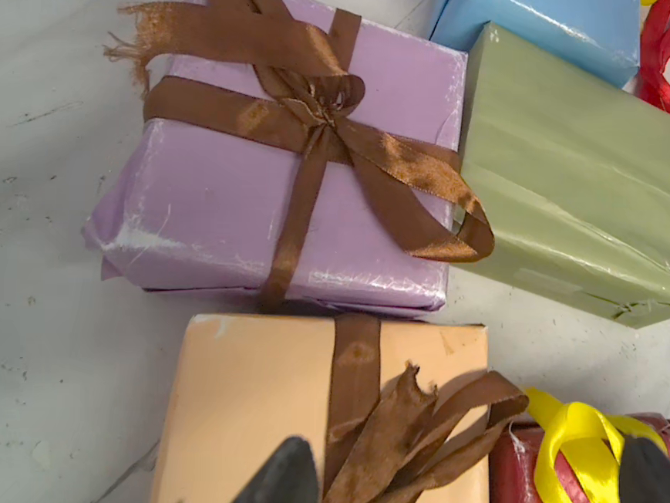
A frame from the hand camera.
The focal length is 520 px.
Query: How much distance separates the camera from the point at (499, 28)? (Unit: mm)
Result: 299 mm.
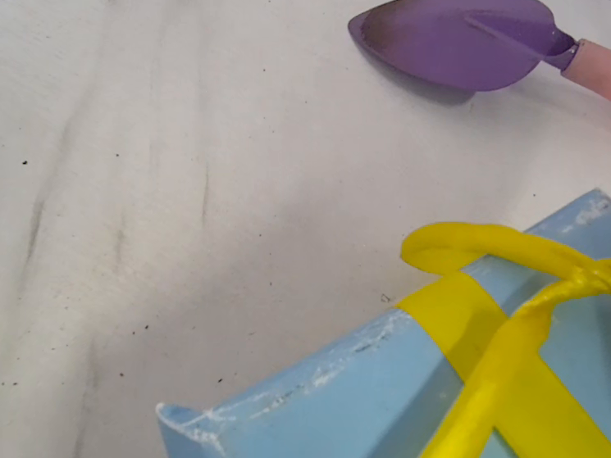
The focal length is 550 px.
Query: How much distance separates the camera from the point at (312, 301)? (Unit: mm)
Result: 221 mm.
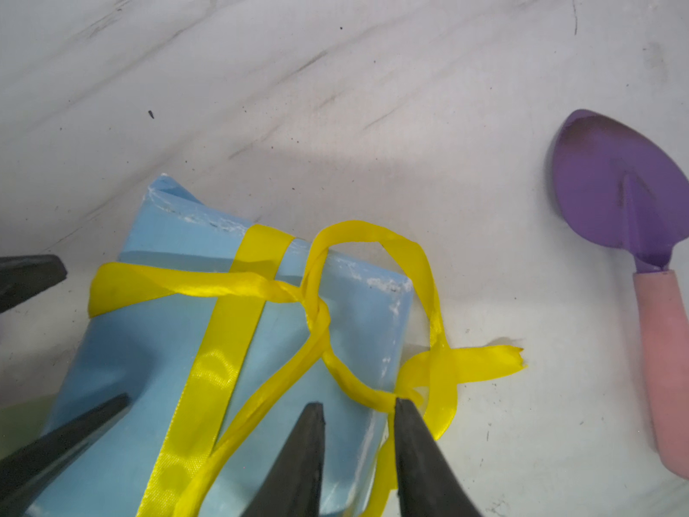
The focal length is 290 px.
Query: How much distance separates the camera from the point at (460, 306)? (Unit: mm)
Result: 189 mm.
